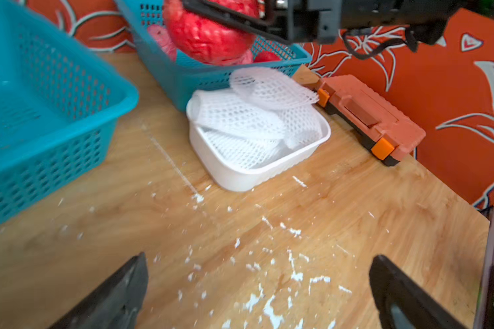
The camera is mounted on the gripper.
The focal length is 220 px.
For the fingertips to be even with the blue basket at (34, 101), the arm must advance 24.8 cm.
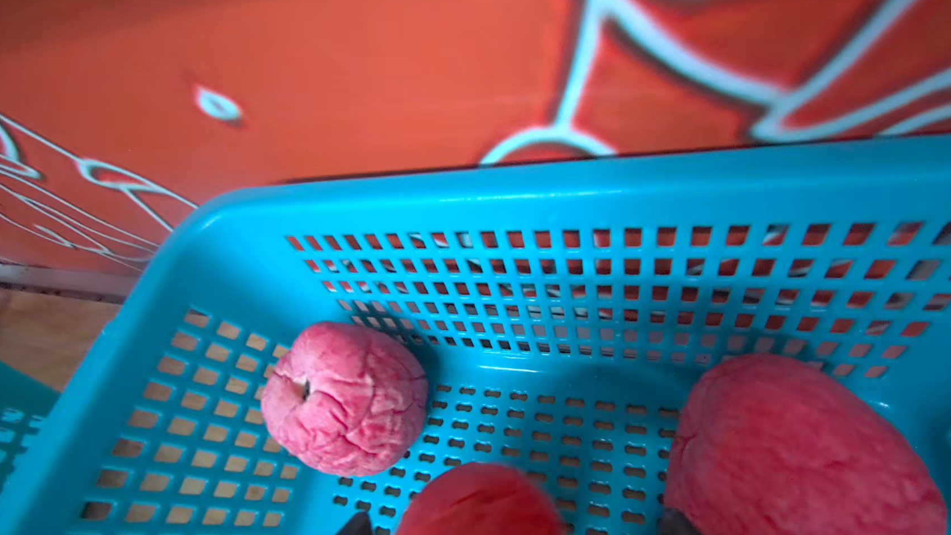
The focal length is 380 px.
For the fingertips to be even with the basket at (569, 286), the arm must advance 8.0 cm.
